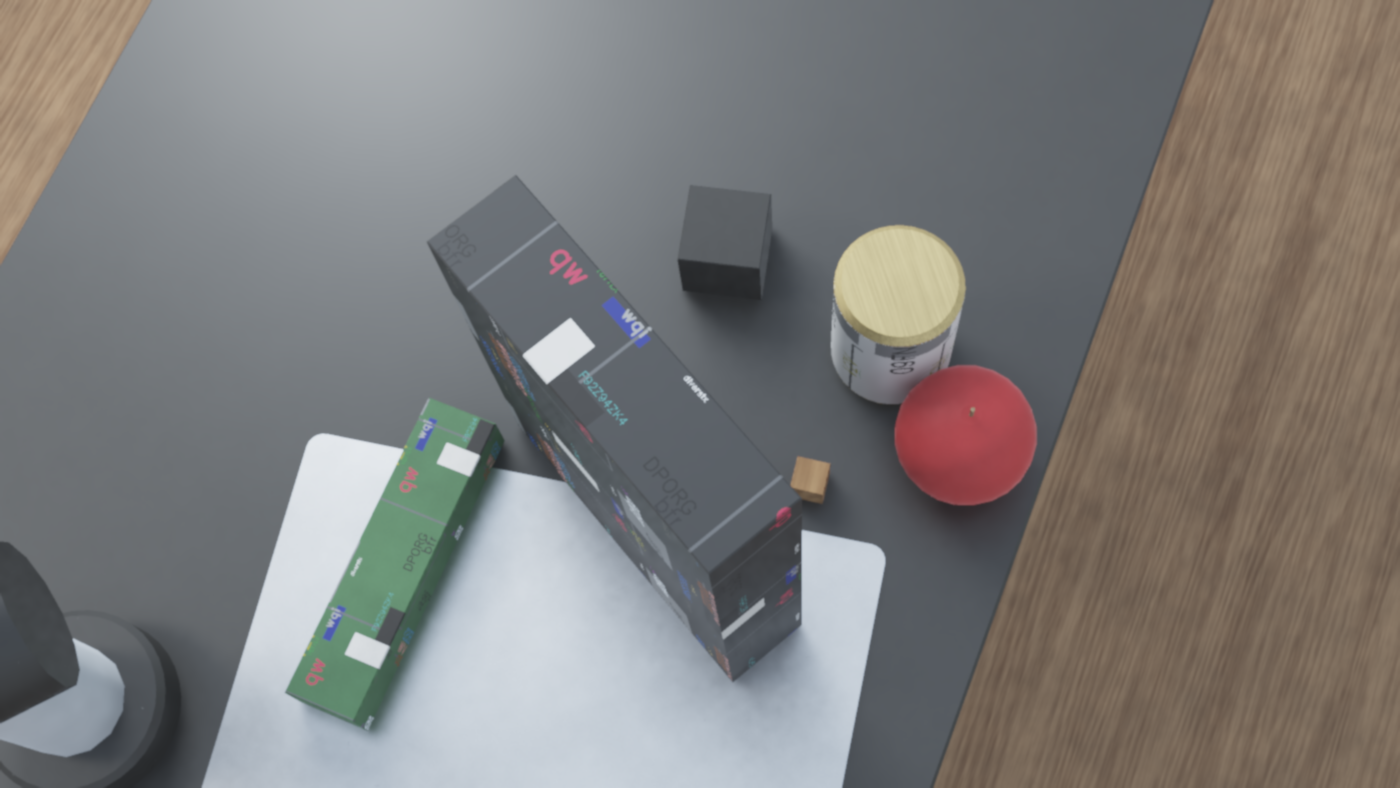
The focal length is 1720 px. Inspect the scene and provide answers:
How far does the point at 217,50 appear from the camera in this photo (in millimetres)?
1175

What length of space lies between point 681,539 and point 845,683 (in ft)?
0.959

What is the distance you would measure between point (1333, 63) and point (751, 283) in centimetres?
118.6

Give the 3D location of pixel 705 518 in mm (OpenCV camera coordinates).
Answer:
(2, 55, 757)

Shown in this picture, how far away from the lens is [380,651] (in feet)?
3.268

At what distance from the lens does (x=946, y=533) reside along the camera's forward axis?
3.402ft

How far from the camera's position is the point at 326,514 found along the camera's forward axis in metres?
1.062

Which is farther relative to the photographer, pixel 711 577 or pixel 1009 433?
pixel 1009 433

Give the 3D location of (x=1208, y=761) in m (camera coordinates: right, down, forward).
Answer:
(0.511, 0.369, 1.732)

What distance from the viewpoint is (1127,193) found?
1.103 m

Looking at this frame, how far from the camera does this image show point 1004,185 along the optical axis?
1109 millimetres

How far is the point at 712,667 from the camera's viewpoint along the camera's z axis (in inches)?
40.07

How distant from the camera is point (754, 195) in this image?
1061 millimetres

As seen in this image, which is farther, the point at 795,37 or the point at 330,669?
the point at 795,37

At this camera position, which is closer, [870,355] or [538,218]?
[538,218]

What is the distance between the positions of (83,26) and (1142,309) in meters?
1.296

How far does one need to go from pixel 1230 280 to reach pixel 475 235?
1.291m
